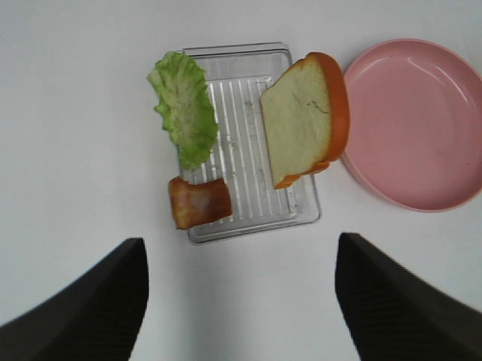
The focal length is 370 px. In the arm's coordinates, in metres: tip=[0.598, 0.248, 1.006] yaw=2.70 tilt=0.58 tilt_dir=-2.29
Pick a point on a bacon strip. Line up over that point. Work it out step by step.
Bacon strip: at (203, 203)
Spot straight below the gripper: (187, 242)
Error right in the picture ≈ 0.015 m
Error up in the picture ≈ 0.040 m
Picture right, in the arm's axes = (cos(yaw), sin(yaw)) = (cos(2.70), sin(2.70)) = (-0.904, 0.427)
Picture up, in the arm's axes = (-sin(yaw), cos(yaw)) = (-0.427, -0.904)
Move = error right · picture right + error up · picture up = 0.015 · (-0.904, 0.427) + 0.040 · (-0.427, -0.904) = (-0.031, -0.030) m
Target = tip + move = (0.598, 0.248) + (-0.031, -0.030) = (0.567, 0.218) m
Length of the move = √((-0.031)² + (-0.030)²) = 0.043 m
Lined up to begin with (within 0.02 m)? 0.043 ≥ 0.02, so no
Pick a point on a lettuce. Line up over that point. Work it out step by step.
Lettuce: at (176, 78)
Spot straight below the gripper: (187, 242)
Error right in the picture ≈ -0.019 m
Error up in the picture ≈ 0.161 m
Picture right, in the arm's axes = (cos(yaw), sin(yaw)) = (cos(2.70), sin(2.70)) = (-0.904, 0.427)
Picture up, in the arm's axes = (-sin(yaw), cos(yaw)) = (-0.427, -0.904)
Move = error right · picture right + error up · picture up = -0.019 · (-0.904, 0.427) + 0.161 · (-0.427, -0.904) = (-0.052, -0.154) m
Target = tip + move = (0.598, 0.248) + (-0.052, -0.154) = (0.546, 0.094) m
Length of the move = √((-0.052)² + (-0.154)²) = 0.163 m
Lined up to begin with (within 0.02 m)? 0.163 ≥ 0.02, so no
